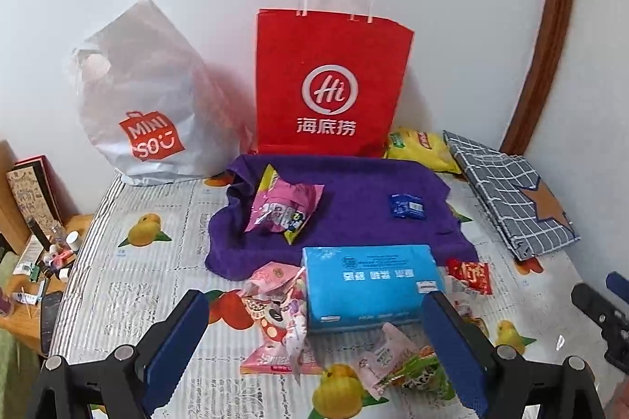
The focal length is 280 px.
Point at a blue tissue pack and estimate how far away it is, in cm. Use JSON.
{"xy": [356, 287], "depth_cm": 27.5}
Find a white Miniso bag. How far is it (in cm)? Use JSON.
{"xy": [152, 109], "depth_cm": 32.4}
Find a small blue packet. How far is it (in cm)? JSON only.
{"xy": [405, 206], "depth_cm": 42.8}
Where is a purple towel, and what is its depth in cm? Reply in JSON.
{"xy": [354, 210], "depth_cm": 43.5}
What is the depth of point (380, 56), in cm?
36.1
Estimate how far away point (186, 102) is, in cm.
34.1
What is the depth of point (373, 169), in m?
0.493
